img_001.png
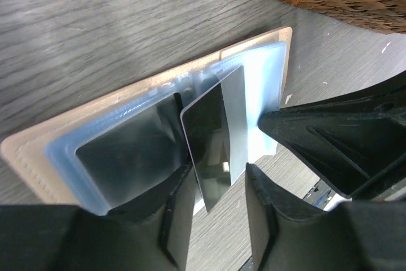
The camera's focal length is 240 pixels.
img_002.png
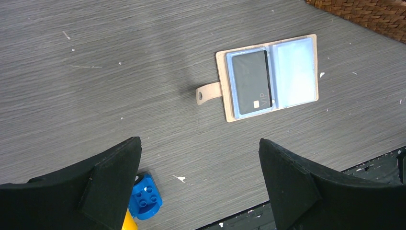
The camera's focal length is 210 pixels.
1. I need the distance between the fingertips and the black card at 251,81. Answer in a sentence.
I'd put it at 0.182 m.
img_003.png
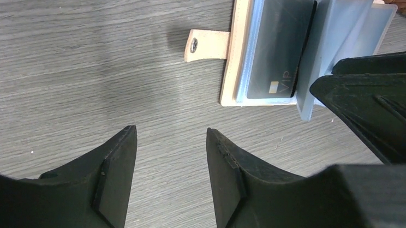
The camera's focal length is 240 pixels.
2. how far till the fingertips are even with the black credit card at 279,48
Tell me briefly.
Close to 0.079 m.
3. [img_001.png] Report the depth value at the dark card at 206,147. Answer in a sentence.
I'd estimate 0.145 m.
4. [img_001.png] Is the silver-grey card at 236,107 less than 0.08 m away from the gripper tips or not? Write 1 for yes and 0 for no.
1
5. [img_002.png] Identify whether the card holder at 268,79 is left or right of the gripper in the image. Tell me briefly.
My answer: right.
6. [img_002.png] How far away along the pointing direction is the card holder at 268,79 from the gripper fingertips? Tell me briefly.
About 0.156 m, forward only.
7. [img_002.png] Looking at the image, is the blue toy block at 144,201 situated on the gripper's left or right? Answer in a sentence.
Pretty sure it's left.
